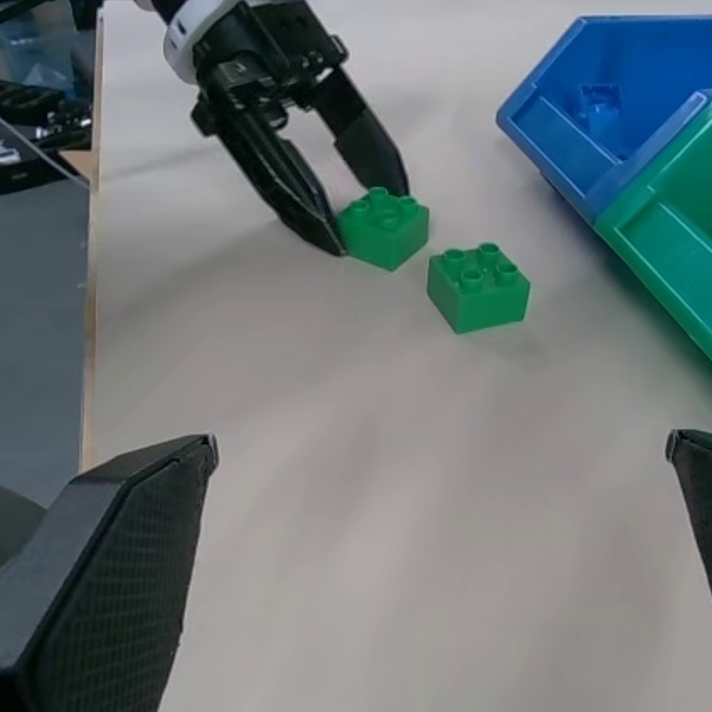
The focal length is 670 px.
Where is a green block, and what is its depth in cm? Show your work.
Pixel: (478, 288)
Edge pixels: (429, 297), (524, 276)
Size in pixels = √((524 - 429)² + (297 - 276)²) = 97 px
True size ≈ 4.0 cm
Distance from the camera = focal length × true size / size in pixels = 670 × 4.0 / 97 = 27.6 cm
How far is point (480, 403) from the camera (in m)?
0.238
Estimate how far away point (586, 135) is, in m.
0.301
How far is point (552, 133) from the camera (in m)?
0.319
